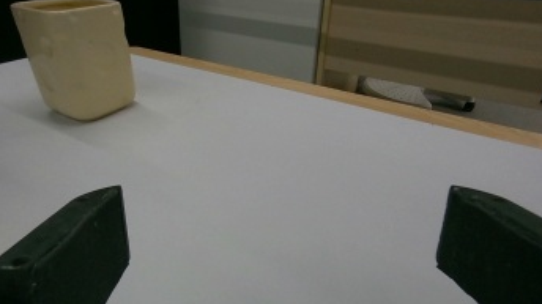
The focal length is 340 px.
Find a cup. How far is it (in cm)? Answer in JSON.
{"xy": [70, 25], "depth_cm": 30.9}
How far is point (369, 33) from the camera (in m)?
1.345
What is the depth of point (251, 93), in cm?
43.6
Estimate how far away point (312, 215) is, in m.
0.242
